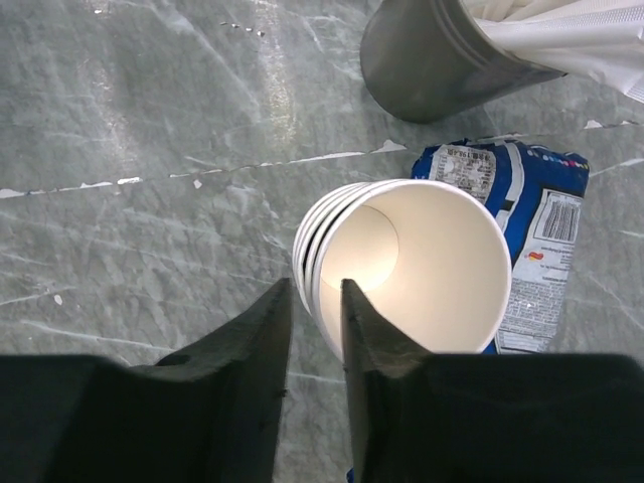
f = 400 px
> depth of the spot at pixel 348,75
32.4 cm
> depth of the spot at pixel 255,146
31.9 cm
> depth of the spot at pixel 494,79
21.0 cm
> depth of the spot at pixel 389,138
33.5 cm
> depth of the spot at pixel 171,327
32.7 cm
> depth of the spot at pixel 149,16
29.5 cm
